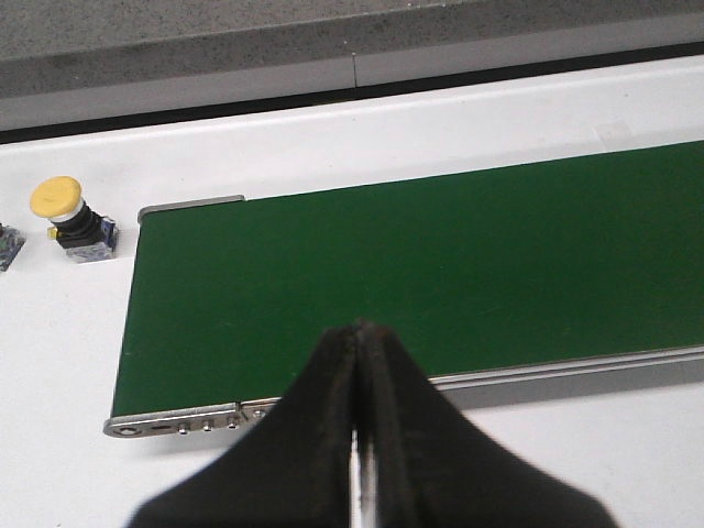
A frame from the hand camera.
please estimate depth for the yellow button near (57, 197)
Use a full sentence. The estimated depth of the yellow button near (57, 197) from the camera is 40.4cm.
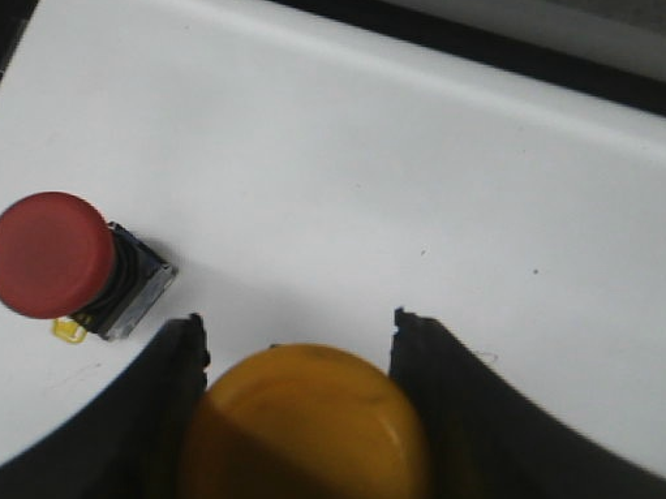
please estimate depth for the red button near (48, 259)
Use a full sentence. The estimated depth of the red button near (48, 259) from the camera is 18.8cm.
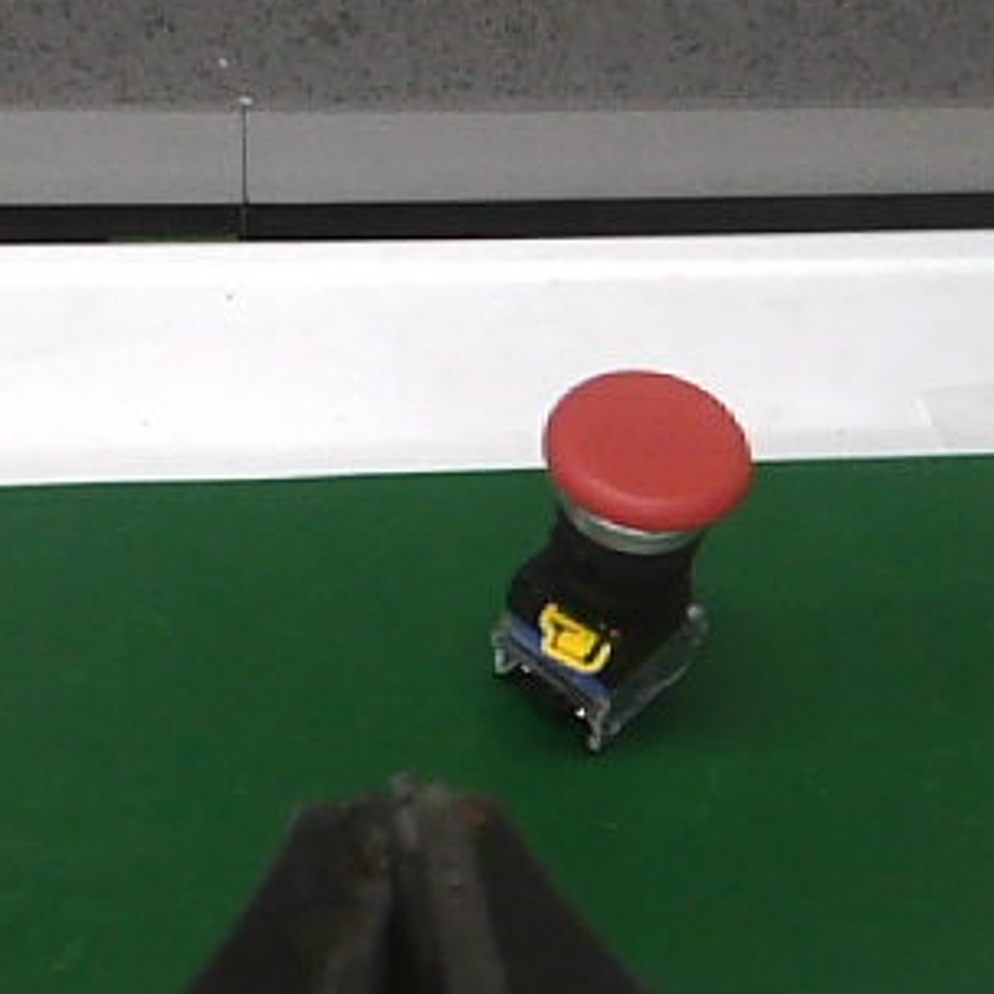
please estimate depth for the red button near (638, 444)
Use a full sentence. The estimated depth of the red button near (638, 444) from the camera is 28.3cm.
